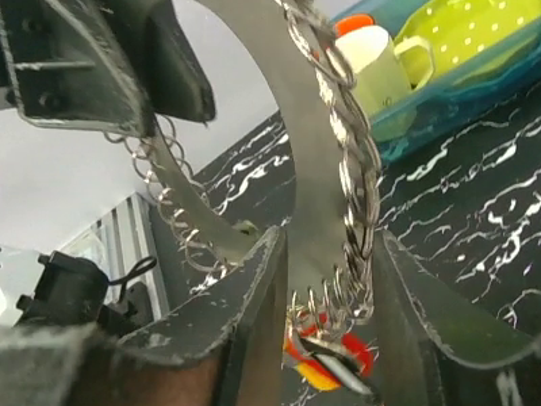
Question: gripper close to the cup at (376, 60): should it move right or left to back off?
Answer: left

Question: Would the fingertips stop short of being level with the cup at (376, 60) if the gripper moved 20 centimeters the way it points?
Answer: yes

